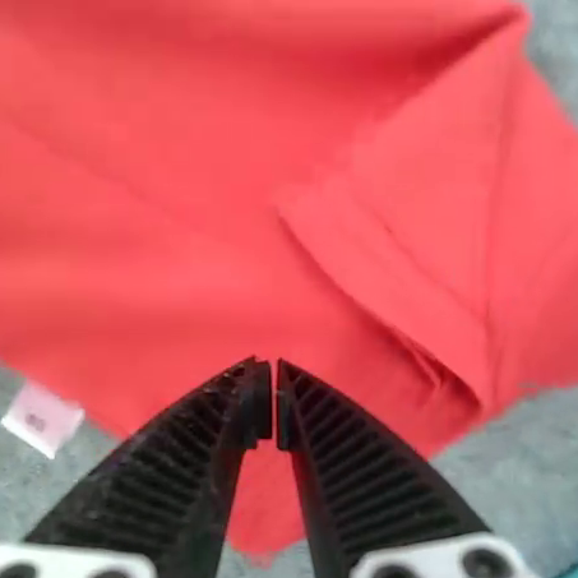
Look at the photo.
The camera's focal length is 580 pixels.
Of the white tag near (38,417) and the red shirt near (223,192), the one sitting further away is the white tag.
